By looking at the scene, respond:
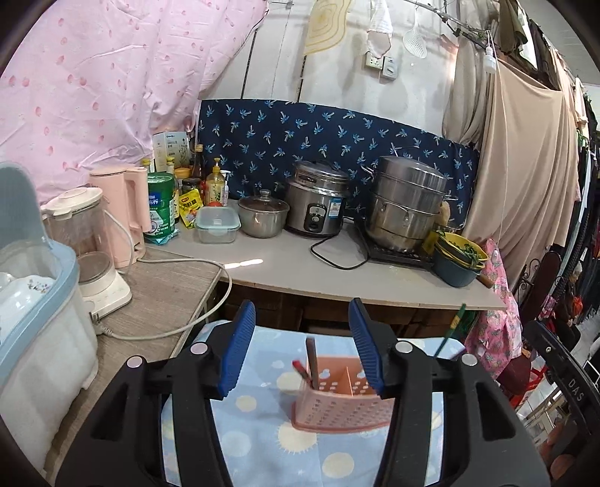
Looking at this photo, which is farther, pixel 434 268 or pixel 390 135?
pixel 390 135

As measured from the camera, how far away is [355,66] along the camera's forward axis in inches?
34.85

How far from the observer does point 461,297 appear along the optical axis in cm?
65.6

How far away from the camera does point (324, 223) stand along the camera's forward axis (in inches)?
32.92

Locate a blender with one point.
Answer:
(90, 247)

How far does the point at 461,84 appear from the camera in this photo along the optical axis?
0.781 meters

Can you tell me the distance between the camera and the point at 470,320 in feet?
2.576

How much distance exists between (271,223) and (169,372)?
0.734 m

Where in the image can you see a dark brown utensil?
(312, 362)

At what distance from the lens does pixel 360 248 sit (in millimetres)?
876

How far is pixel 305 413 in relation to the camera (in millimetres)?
258

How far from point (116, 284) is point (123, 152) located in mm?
428

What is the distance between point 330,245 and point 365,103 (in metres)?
0.757

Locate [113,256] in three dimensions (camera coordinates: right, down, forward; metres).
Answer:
(-0.438, 0.031, 0.407)

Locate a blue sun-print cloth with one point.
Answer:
(259, 446)

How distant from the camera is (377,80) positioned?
0.913 metres

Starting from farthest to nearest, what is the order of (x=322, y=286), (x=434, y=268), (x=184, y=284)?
(x=434, y=268)
(x=322, y=286)
(x=184, y=284)

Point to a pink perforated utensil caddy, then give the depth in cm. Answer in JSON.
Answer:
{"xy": [339, 403], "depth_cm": 23.4}

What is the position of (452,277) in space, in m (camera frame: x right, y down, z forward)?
(0.551, 0.125, 0.705)

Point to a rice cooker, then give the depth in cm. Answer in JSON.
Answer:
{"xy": [317, 210], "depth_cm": 80.8}

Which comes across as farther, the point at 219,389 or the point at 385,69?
the point at 385,69

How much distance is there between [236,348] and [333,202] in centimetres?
76.5

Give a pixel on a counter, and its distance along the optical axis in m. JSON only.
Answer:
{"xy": [300, 270], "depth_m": 0.665}
